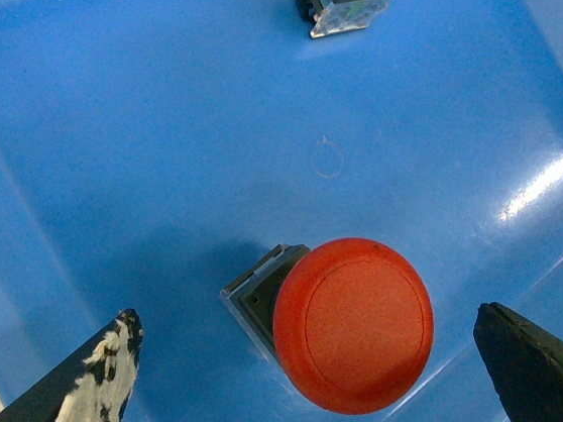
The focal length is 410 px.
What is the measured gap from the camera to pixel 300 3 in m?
0.185

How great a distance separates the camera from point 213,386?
0.475 feet

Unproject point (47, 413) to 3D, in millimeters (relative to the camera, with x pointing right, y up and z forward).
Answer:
(-37, -32, 63)

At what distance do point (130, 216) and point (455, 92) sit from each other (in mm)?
168

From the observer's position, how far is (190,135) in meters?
0.161

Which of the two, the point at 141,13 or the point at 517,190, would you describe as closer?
the point at 141,13

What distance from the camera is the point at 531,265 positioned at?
8.00 inches

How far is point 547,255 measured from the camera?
208 mm

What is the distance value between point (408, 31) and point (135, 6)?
128mm

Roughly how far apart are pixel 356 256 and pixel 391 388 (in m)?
0.028

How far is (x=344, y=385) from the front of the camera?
82 millimetres

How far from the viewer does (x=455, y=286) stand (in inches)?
7.32

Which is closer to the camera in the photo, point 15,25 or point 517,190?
point 15,25

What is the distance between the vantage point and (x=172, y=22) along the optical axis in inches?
6.59

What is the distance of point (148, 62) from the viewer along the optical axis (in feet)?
0.529

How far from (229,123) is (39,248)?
0.083 meters

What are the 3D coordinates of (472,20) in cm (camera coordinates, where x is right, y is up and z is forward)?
(10.2, 10.2, 22.4)

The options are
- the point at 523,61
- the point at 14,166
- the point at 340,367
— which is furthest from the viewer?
the point at 523,61

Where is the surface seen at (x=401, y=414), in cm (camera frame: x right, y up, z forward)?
(4.8, -8.2, 16.1)

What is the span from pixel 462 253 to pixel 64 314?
167mm

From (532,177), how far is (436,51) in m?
0.082

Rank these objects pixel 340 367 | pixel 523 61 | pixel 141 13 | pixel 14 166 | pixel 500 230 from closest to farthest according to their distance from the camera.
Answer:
pixel 340 367 → pixel 14 166 → pixel 141 13 → pixel 500 230 → pixel 523 61

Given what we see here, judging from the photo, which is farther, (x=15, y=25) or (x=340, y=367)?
(x=15, y=25)
